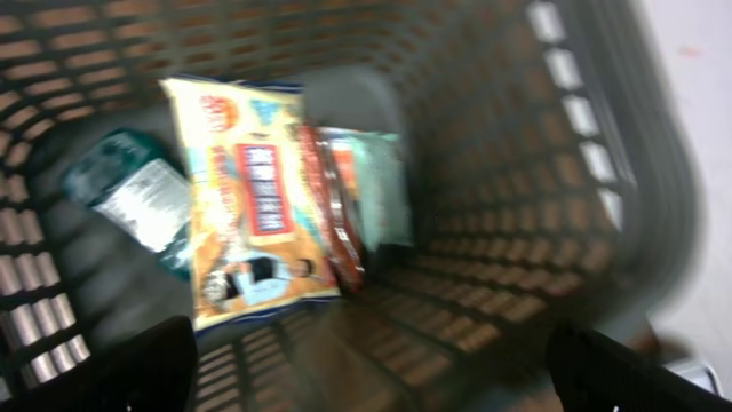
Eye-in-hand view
Scanning this image left to right, as in English, would you reach the yellow-and-orange snack packet at 254,200 before or after the centre?
A: before B: after
Answer: A
Shove the teal packet at 120,188 toward the pale green packet at 383,188: does it go left or right in this picture?
A: right B: left
Answer: A
As the wrist camera sees it, which direction, right or left, takes the gripper away from contact with the teal packet at 120,188?
A: right B: left
Answer: A
As the camera sees it, on which side, left or right, is the pale green packet at 383,188 free to be touched without a sideways swipe also catching the yellow-and-orange snack packet at 254,200?
A: left B: right
Answer: B
